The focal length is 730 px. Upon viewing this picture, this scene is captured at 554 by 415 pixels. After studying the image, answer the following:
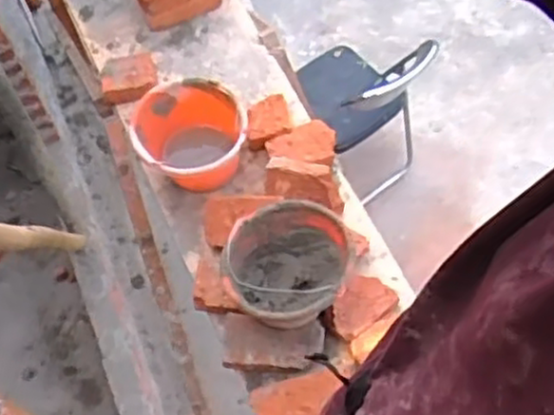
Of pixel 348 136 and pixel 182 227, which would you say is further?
pixel 348 136

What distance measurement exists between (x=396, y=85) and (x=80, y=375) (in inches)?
61.32

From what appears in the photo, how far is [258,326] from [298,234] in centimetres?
19.7

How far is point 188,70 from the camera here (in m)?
1.806

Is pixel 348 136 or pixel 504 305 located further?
pixel 348 136

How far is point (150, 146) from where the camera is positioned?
170.6 centimetres

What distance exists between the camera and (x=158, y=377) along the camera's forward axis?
2593mm

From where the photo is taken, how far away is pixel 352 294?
146.0cm

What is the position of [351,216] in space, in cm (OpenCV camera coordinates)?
(16.3, 1.9, 159.7)

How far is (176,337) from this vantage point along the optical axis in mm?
1728

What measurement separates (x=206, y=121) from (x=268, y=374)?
1.907 ft

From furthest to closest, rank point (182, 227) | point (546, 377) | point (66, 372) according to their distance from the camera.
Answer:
point (66, 372) > point (182, 227) > point (546, 377)

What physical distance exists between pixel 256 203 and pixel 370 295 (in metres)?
0.304

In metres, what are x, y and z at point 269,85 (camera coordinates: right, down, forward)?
(-0.018, -0.290, 1.772)

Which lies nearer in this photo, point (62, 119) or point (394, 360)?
point (394, 360)

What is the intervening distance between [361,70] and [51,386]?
5.294 ft

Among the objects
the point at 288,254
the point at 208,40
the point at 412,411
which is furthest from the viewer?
the point at 208,40

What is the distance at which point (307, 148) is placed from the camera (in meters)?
1.610

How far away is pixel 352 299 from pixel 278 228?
21.0 centimetres

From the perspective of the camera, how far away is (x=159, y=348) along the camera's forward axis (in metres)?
2.707

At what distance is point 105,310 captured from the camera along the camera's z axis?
261.5 centimetres

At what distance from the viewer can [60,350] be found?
2.731 m

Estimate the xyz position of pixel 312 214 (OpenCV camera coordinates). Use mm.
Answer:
(67, 13, 1390)
